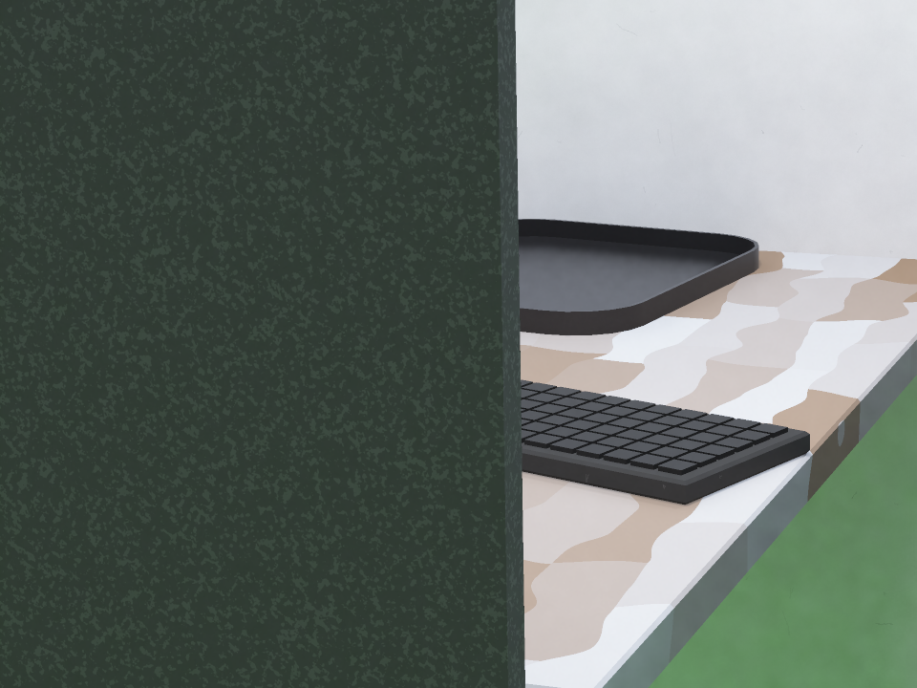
real distance pixel (624, 301) to pixel (615, 379) = 22 centimeters
viewer distance to pixel (650, 442) = 154 centimeters
pixel (624, 301) distance from lens = 196 centimeters
